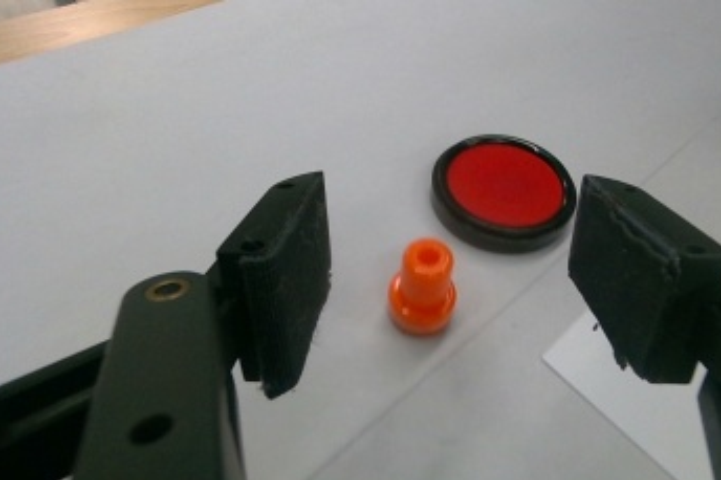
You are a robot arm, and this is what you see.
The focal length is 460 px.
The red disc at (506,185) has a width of 0.055 metres.
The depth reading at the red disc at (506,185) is 0.214 metres.
